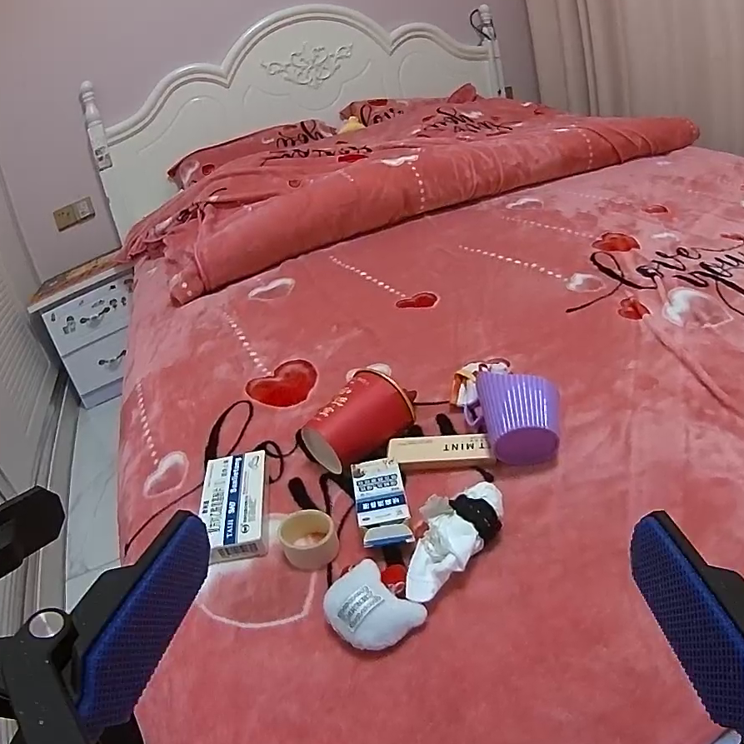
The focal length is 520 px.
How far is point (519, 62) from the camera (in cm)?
222.4
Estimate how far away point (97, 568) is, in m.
1.01
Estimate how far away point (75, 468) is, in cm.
135.4
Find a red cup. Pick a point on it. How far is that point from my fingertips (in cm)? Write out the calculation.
Where the fingertips would meet: at (416, 514), depth ~ 12.9 cm
Red cup: at (360, 420), depth ~ 41.9 cm
Forward = object depth - fingertip depth = 41.9 - 12.9 = 29.0 cm
Right of the fingertips ~ -4.3 cm
Down from the fingertips ~ 0.3 cm
Total distance = sqrt(forward**2 + right**2 + down**2) = sqrt(29.0**2 + (-4.3)**2 + 0.3**2) = 29.3 cm
